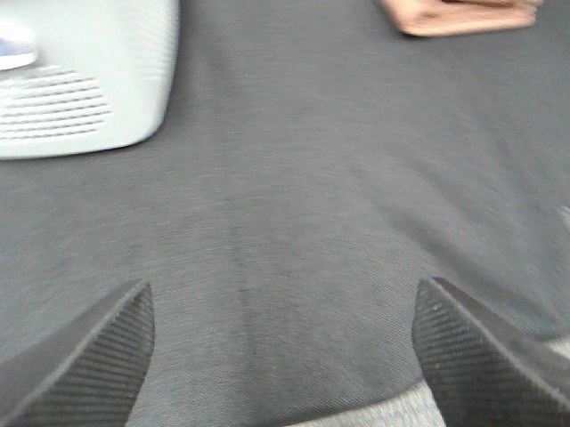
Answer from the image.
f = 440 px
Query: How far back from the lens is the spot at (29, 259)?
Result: 37.7 centimetres
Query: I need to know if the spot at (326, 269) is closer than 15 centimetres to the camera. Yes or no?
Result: no
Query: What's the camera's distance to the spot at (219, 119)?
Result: 46.4 centimetres
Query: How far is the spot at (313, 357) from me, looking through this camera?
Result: 33.3 centimetres
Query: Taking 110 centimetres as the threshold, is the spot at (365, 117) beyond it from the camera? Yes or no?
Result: no
